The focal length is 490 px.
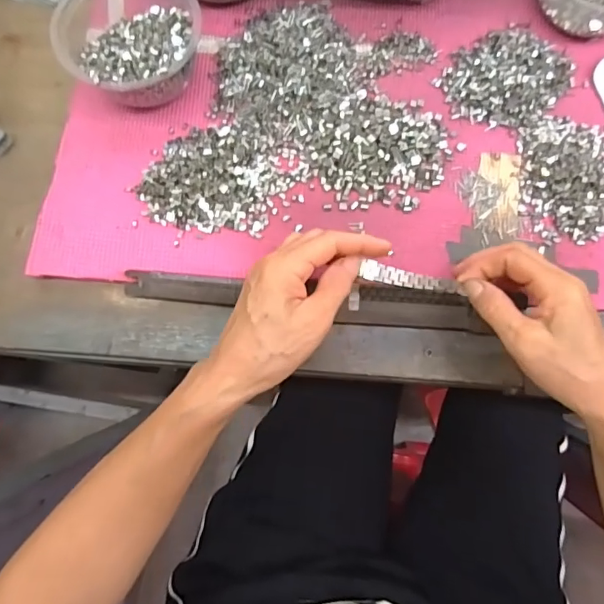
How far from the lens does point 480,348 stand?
1.281ft

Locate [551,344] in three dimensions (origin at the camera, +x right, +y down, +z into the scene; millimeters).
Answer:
(154, 25, 296)

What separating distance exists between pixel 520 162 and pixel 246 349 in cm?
28.7

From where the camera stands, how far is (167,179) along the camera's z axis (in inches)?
16.04

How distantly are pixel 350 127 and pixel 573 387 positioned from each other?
0.261 meters

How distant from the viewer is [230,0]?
1.439 ft

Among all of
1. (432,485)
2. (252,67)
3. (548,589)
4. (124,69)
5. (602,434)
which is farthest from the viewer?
(432,485)

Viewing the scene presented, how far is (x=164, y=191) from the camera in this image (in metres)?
0.409

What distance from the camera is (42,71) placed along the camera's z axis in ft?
1.485

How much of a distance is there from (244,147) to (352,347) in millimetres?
190

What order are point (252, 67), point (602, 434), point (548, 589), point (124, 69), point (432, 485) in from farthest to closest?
point (432, 485) > point (548, 589) > point (252, 67) > point (124, 69) > point (602, 434)

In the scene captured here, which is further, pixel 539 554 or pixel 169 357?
pixel 539 554

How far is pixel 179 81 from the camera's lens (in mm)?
407

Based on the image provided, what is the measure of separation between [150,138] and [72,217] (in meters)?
0.092

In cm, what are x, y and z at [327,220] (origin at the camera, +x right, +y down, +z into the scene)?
(2.2, -7.0, 40.8)

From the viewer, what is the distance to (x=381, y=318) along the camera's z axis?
39.1 centimetres

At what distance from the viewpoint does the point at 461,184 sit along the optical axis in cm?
40.8

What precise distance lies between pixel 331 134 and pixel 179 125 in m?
0.135

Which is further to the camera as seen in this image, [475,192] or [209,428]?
[475,192]

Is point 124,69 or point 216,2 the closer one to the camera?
point 124,69

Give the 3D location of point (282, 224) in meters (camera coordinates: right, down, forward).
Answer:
(-0.015, -0.066, 0.408)

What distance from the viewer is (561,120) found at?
409 mm

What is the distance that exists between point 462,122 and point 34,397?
88.2 centimetres
